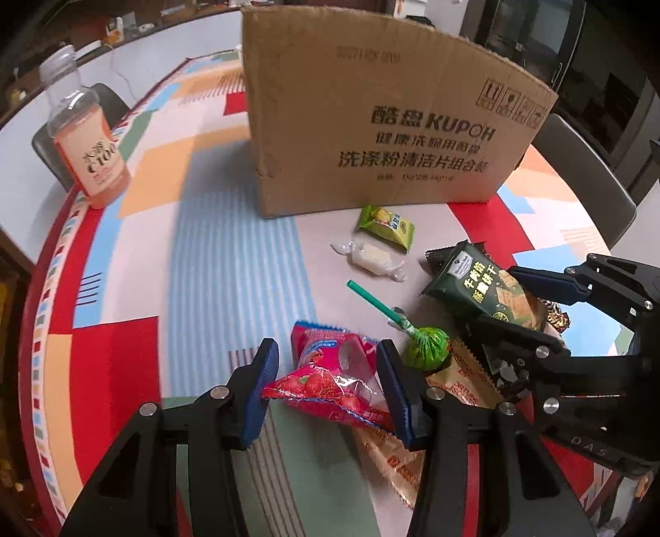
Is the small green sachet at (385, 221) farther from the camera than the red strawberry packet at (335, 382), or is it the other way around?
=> The small green sachet
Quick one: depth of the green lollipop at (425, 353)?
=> 12.7 cm
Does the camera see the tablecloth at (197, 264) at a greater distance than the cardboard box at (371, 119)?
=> Yes
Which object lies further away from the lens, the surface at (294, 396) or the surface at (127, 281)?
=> The surface at (127, 281)
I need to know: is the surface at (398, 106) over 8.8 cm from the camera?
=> Yes
